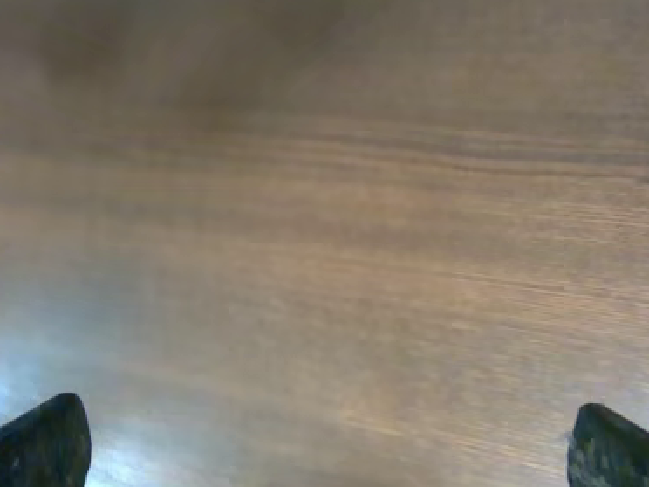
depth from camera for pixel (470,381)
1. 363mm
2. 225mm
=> 1.
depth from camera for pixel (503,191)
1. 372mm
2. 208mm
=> 1.
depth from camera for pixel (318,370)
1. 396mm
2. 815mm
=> 1.
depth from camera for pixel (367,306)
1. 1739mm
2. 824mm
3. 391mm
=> 3.
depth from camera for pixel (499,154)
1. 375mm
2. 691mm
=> 1.
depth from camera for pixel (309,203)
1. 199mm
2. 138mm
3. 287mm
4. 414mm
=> 4.
